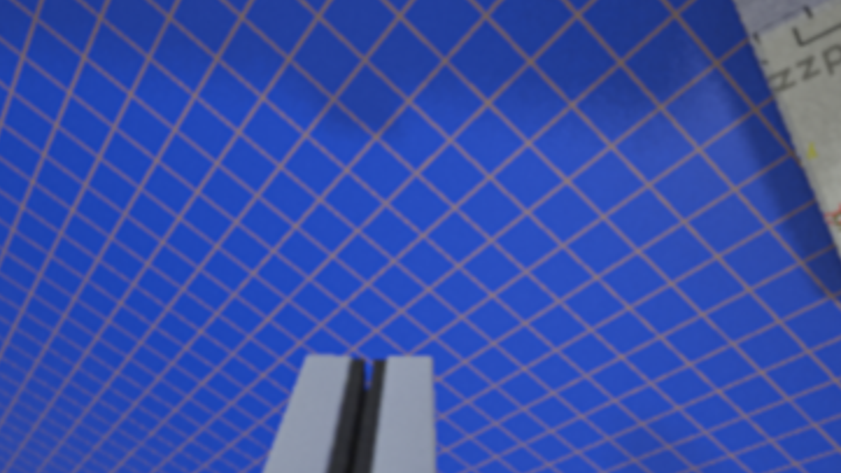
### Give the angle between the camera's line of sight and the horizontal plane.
53°

